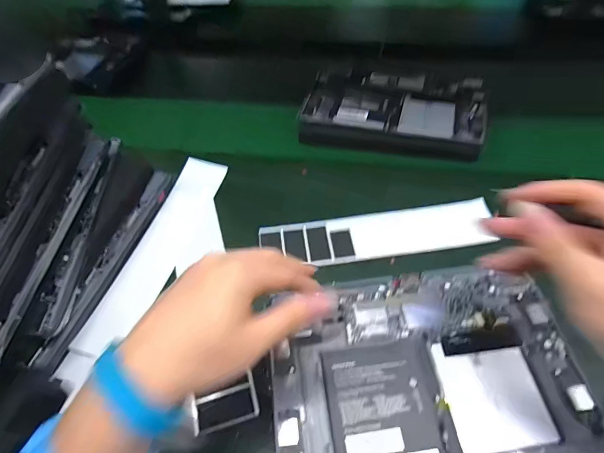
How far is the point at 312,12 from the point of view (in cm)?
135.4

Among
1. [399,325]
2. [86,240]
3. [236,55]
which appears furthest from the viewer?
[236,55]

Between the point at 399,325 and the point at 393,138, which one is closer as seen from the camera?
the point at 399,325

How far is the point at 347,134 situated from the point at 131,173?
28.5cm

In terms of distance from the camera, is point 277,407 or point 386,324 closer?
point 277,407

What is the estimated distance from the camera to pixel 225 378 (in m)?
0.23

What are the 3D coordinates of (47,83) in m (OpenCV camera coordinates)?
(-0.225, -0.126, 0.339)

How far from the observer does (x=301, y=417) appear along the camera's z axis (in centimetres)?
31.0

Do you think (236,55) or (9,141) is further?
(236,55)

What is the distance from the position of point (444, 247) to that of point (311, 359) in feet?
0.62

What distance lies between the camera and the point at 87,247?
0.40m

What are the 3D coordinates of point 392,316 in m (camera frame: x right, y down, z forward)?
(0.084, 0.084, 0.354)

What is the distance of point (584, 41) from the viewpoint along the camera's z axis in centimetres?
71.1

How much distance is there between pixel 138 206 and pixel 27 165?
13.1cm

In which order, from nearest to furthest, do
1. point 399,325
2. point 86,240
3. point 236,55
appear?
point 399,325
point 86,240
point 236,55

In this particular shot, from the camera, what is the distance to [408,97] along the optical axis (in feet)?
1.86

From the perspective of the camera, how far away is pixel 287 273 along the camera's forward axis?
0.864 ft

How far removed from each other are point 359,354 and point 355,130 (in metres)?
0.32

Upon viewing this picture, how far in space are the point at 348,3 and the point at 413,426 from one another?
56.97 inches

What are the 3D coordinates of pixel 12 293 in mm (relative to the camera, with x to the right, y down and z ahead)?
(-245, 57, 325)

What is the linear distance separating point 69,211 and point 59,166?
0.04 metres

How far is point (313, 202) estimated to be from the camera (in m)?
0.48

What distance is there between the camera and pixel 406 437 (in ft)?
0.97
